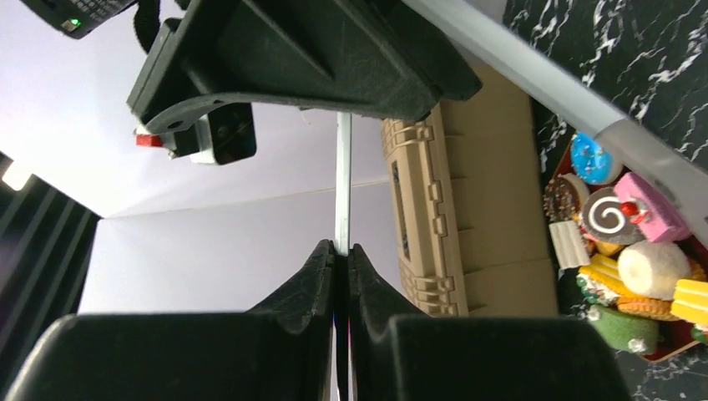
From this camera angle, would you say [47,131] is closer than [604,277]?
No

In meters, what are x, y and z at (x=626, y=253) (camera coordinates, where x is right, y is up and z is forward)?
(0.273, -0.048, 0.348)

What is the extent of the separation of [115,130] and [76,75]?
130 mm

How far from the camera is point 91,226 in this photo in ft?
8.798

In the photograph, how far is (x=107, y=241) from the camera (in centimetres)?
93.3

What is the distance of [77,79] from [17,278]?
7.726 ft

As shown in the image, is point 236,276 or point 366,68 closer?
point 366,68

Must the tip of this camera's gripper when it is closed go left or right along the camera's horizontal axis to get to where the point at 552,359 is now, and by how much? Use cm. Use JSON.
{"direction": "right", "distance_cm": 2.0}

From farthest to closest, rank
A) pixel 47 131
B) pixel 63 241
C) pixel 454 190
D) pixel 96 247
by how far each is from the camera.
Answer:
pixel 63 241
pixel 96 247
pixel 47 131
pixel 454 190

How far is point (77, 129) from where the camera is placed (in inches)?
27.74

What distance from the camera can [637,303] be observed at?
1.124 ft

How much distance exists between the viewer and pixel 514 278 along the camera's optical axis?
0.541 meters

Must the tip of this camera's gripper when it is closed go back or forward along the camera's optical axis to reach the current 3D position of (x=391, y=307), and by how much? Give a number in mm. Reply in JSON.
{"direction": "back", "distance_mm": 68}

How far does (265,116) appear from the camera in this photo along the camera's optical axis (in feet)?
2.451

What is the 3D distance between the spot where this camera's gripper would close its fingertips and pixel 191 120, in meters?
0.088

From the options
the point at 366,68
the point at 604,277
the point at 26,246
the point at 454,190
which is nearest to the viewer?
the point at 366,68

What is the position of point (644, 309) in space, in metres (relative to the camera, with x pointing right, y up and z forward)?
(0.280, -0.099, 0.336)

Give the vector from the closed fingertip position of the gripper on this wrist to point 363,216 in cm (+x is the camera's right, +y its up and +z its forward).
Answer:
(4.2, -1.4, 74.6)

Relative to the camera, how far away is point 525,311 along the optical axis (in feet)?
1.775

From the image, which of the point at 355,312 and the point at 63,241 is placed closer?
the point at 355,312

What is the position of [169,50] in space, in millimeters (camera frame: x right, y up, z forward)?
(-66, 57, 133)

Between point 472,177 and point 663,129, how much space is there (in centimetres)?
23.1

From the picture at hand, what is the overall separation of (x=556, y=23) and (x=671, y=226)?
0.306 m

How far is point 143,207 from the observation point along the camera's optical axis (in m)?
0.923

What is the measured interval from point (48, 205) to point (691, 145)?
3183 millimetres

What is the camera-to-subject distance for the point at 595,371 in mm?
30

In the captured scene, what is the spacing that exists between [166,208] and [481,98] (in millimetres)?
802
